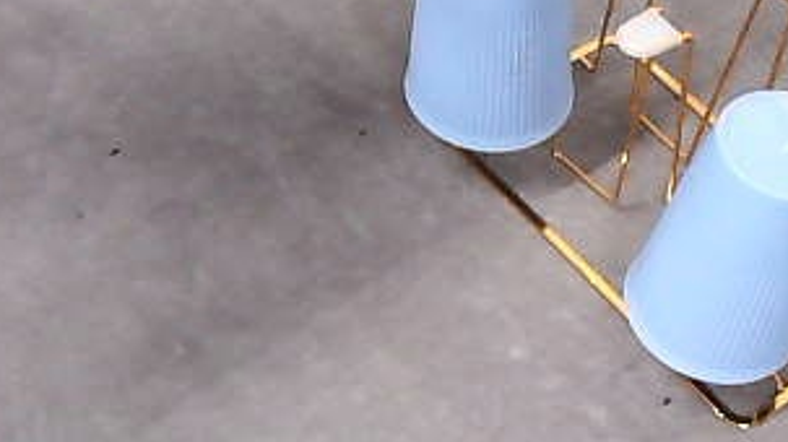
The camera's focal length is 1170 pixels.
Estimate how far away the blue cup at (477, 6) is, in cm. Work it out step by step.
True size ≈ 6.4 cm
Edge pixels: (417, 6), (568, 6)
Size in pixels = 568 - 417 = 151 px
Distance = focal length × true size / size in pixels = 1170 × 6.4 / 151 = 49.6 cm
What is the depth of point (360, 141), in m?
0.599
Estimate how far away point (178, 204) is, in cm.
56.5
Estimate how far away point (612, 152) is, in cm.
61.5
